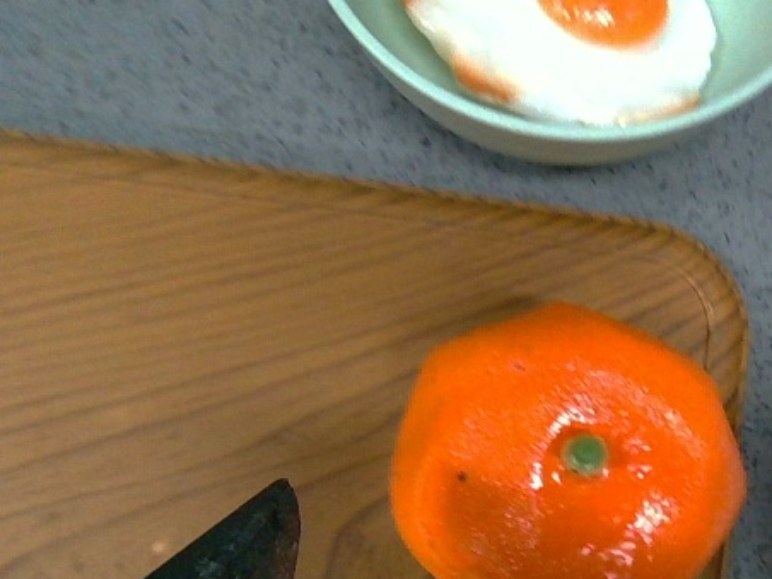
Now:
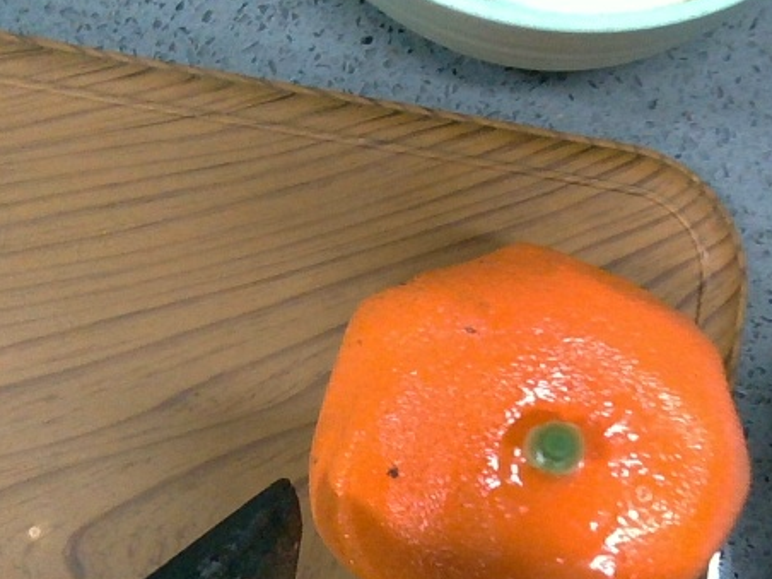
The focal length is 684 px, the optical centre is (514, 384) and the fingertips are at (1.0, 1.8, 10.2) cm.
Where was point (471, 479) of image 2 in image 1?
[521, 481]
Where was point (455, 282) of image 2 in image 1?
[505, 332]
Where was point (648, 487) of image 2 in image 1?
[659, 487]
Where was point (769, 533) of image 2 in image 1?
out of view
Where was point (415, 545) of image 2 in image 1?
[477, 535]
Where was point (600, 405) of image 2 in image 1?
[620, 423]
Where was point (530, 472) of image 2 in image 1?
[566, 475]
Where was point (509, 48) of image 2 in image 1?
[542, 150]
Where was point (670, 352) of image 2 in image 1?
[673, 382]
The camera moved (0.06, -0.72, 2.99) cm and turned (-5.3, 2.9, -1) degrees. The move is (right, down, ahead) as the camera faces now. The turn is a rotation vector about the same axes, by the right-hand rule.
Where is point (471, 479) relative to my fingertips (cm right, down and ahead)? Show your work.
Match in image 1: (521, 481)
Lens distortion: small
With the camera's turn undone = (521, 481) rotated by (5.3, -2.9, 1) degrees = (485, 417)
Parallax in y = 417 - 479 = -62 px
Pixels from centre = 417 - 384 = 33 px
Depth = (focal length * move down - pixels from centre * move ahead) / parallax = (684 * (-0.72) - 33 * 2.99) / (-62) = (-492.48 - 98.67) / (-62) = -591.15 / (-62) = 9.5 cm
Right of the camera = (x - centre x) * depth / focal length = (471 - 514) * 9.5 / 684 = -0.6 cm
Down from the camera = (y - centre y) * depth / focal length = (479 - 384) * 9.5 / 684 = 1.3 cm
Offset = (right, down, depth) - fingertips = (-0.6, 1.3, 9.5) - (1.0, 1.8, 10.2) = (-1.6, -0.5, -0.7) cm
Between the fingers? yes
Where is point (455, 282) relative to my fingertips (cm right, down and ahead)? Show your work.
Match in image 1: (505, 332)
Lens distortion: small
With the camera's turn undone = (505, 332) rotated by (5.3, -2.9, 1) degrees = (471, 267)
Parallax in x = 471 - 455 = 16 px
Pixels from centre = 471 - 514 = -43 px
Depth = (focal length * move right - pixels from centre * move ahead) / parallax = (684 * 0.06 - (-43) * 2.99) / 16 = (41.04 - (-128.57)) / 16 = 169.61 / 16 = 10.6 cm
Right of the camera = (x - centre x) * depth / focal length = (455 - 514) * 10.6 / 684 = -0.9 cm
Down from the camera = (y - centre y) * depth / focal length = (282 - 384) * 10.6 / 684 = -1.6 cm
Offset = (right, down, depth) - fingertips = (-0.9, -1.6, 10.6) - (1.0, 1.8, 10.2) = (-1.9, -3.4, 0.4) cm
Between the fingers? no
